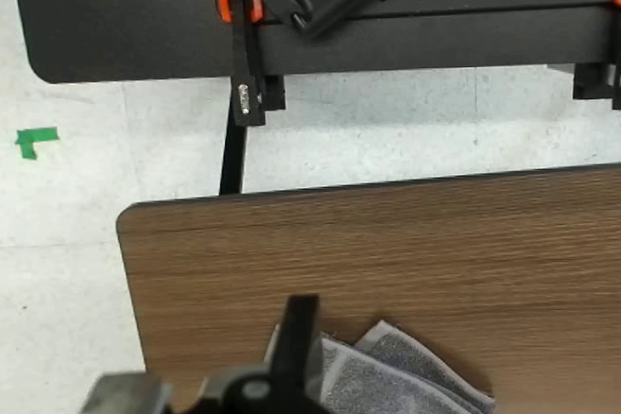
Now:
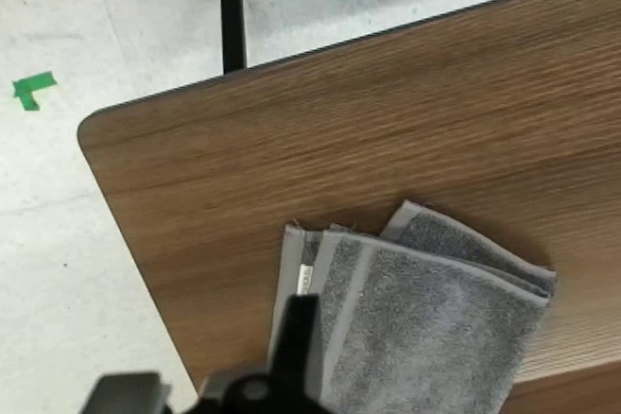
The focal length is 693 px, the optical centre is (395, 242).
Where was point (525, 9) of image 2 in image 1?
[501, 187]
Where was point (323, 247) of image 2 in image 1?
hidden
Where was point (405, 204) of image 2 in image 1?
[380, 323]
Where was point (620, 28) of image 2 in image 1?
[572, 214]
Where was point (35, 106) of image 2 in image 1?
[33, 155]
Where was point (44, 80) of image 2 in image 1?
[48, 134]
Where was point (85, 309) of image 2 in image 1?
[34, 353]
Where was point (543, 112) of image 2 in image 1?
[503, 268]
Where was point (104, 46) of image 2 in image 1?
[112, 114]
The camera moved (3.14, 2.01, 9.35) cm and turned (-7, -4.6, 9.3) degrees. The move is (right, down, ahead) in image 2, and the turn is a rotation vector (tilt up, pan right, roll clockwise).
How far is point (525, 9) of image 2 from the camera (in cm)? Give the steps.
Same point in image 1: (501, 187)
Lens distortion: small
Corrected for the turn = (501, 187) rotated by (7, 4.6, -9.3) degrees = (543, 78)
Disparity in y = 78 − 9 = 69 px
Pixels from centre = 78 − 242 = -164 px
Depth = (focal length × move down − pixels from centre × move ahead) / disparity = (693 × 2.01 − (-164) × 9.35) / 69 = (1392.93 − (-1533.4)) / 69 = 2926.33 / 69 = 42.4 cm
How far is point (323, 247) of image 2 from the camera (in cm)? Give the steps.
Same point in image 1: hidden, so can't triangulate
Depth by eye ≈ 48.6 cm
